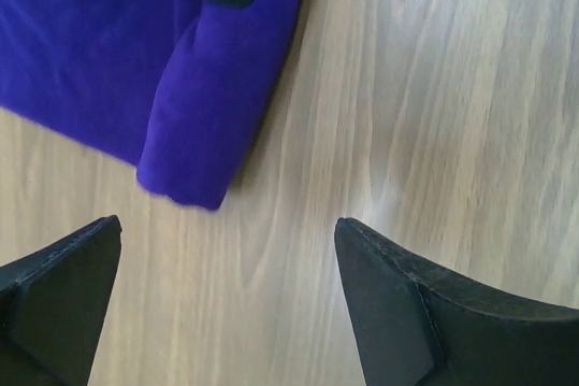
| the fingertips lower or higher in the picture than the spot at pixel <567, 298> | higher |
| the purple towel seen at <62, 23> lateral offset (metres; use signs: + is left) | 0.127 |
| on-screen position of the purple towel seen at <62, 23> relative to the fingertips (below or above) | above |
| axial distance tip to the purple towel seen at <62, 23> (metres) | 0.202 |
